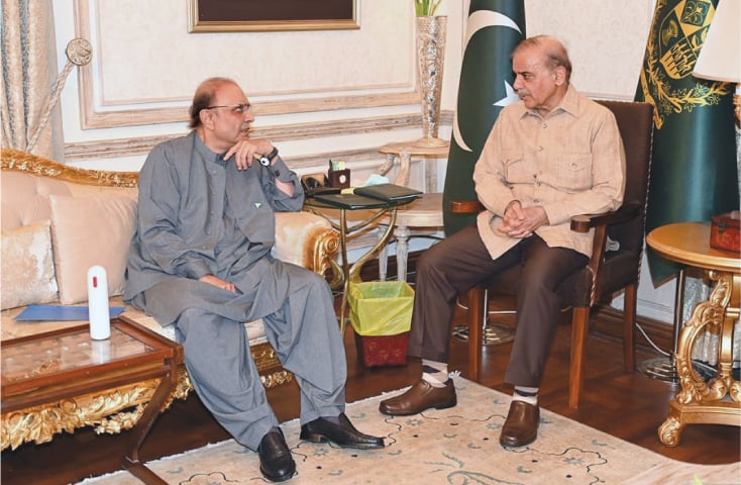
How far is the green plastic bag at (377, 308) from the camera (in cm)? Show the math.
Edge pixels: (348, 307), (413, 307)
Actual span ≈ 26.0 cm
Span in pixels = 413 − 348 = 65 px
Focal length ≈ 970 px
Distance from the camera = focal length × actual span / span in pixels = 970 × 26.0 / 65 = 388.0 cm
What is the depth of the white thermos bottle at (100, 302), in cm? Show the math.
Edge pixels: (96, 265), (100, 340)
Actual span ≈ 21.7 cm
Span in pixels = √((100 − 96)² + (340 − 265)²) = 75 px
Distance from the camera = focal length × actual span / span in pixels = 970 × 21.7 / 75 = 280.7 cm
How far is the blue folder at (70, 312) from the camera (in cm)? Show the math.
Edge pixels: (19, 313), (122, 313)
Actual span ≈ 32.3 cm
Span in pixels = 122 − 19 = 103 px
Distance from the camera = focal length × actual span / span in pixels = 970 × 32.3 / 103 = 304.2 cm
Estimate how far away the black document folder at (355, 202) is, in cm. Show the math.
Edge pixels: (316, 201), (382, 201)
Actual span ≈ 25.9 cm
Span in pixels = 382 − 316 = 66 px
Distance from the camera = focal length × actual span / span in pixels = 970 × 25.9 / 66 = 380.7 cm
